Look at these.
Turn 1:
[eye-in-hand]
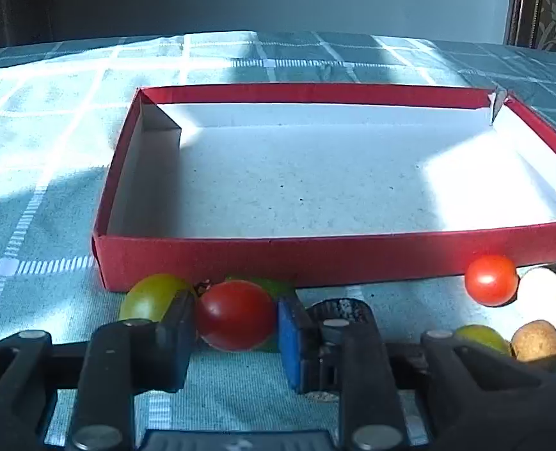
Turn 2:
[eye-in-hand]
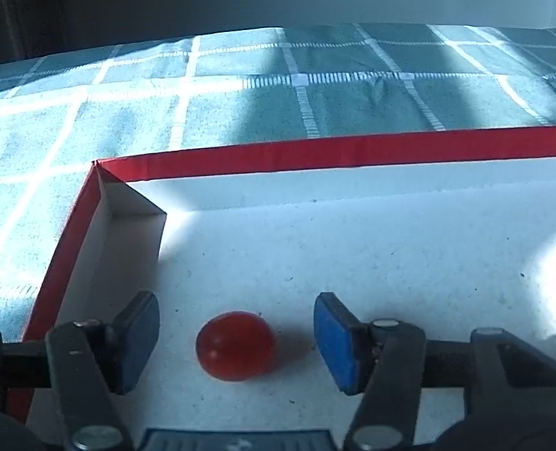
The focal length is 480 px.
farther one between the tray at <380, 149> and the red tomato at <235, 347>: The tray.
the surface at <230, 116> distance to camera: 33.3 centimeters.
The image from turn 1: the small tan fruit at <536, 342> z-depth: 18.2 centimeters.
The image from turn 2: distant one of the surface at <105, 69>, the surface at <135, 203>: The surface at <105, 69>.
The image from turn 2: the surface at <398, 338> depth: 9.7 centimeters.
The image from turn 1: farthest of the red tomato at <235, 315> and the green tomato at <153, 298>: The green tomato.
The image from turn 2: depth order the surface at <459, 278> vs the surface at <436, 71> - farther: The surface at <436, 71>.
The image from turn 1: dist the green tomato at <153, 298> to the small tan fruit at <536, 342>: 16.2 centimeters.
